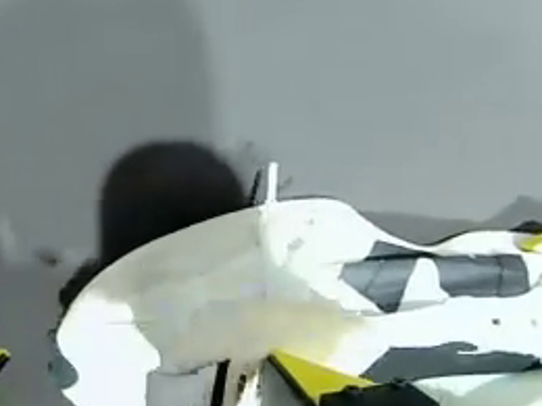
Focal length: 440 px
Query: What distance separates pixel [28, 61] from the camera (cm)?
Result: 17.9 centimetres
Query: Looking at this photo, what's the depth of pixel [26, 242] (cm)?
Result: 18.7 centimetres
Query: Depth reading at pixel [19, 169] (cm)?
Result: 18.3 centimetres
Query: How far is pixel [21, 338] from me, looking through this camera (cm)?
Result: 19.1 centimetres
